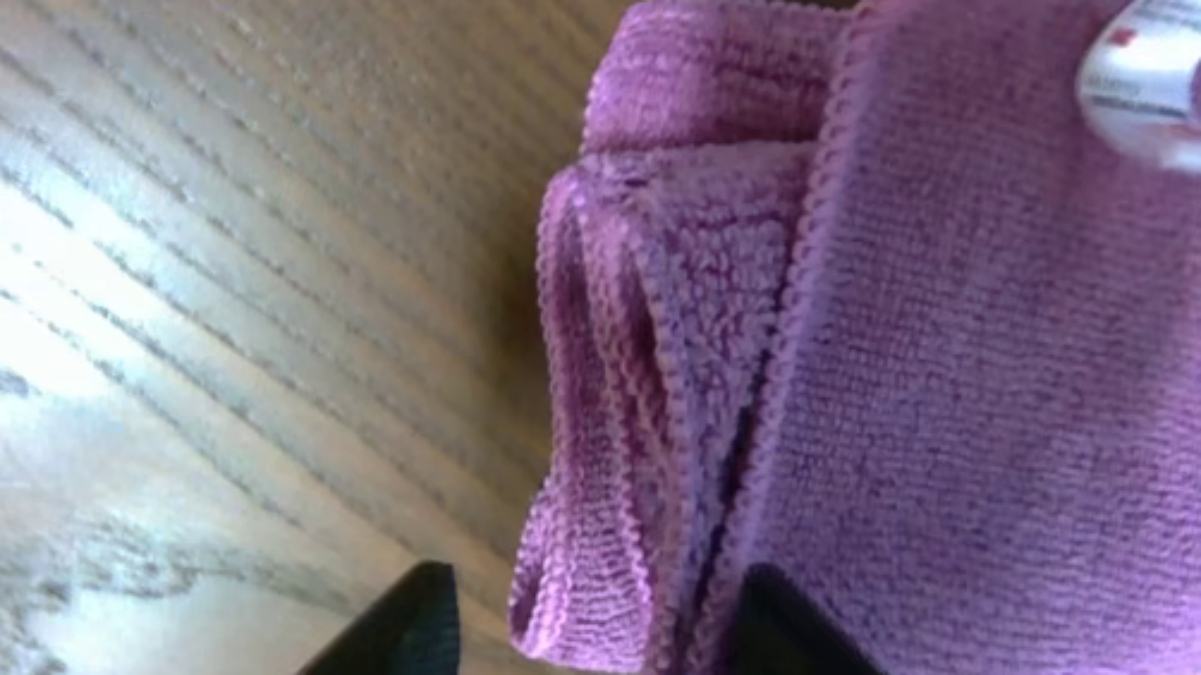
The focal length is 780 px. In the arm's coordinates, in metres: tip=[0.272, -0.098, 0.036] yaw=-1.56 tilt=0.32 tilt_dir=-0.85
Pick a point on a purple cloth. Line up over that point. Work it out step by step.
Purple cloth: pixel (948, 348)
Spot straight below the gripper: (519, 449)
Offset right in the picture ≈ 0.053 m
Offset up in the picture ≈ 0.028 m
Picture right, in the arm's axes = (cos(yaw), sin(yaw)) = (cos(-1.56), sin(-1.56)) = (0.011, -1.000)
Picture up, in the arm's axes = (-sin(yaw), cos(yaw)) = (1.000, 0.011)
Move = offset right · picture right + offset up · picture up = 0.053 · (0.011, -1.000) + 0.028 · (1.000, 0.011) = (0.029, -0.053) m
New position = tip + move = (0.272, -0.098) + (0.029, -0.053) = (0.301, -0.151) m
Length of the move = √(0.029² + (-0.053)²) = 0.060 m
Lined up before moving (within 0.02 m)? 0.060 ≥ 0.02, so no
